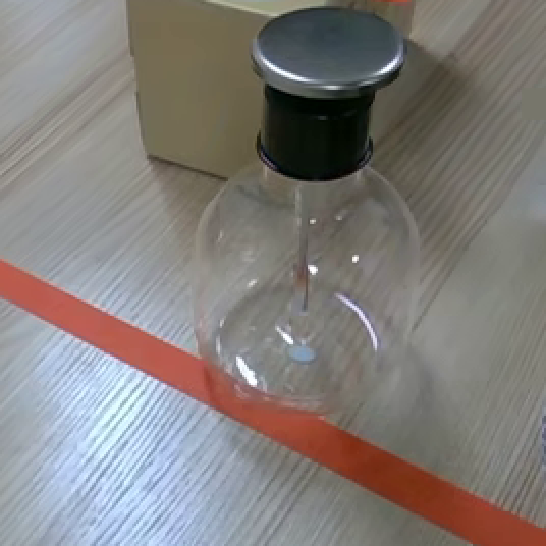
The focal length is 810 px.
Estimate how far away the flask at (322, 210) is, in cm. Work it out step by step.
True span: about 7.8 cm
Edge pixels: (206, 210), (408, 210)
Span in pixels = 408 - 206 = 202 px
Depth = focal length * true span / span in pixels = 810 * 7.8 / 202 = 31.3 cm
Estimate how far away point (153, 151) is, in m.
0.46
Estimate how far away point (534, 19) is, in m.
0.51
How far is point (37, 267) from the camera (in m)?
0.42
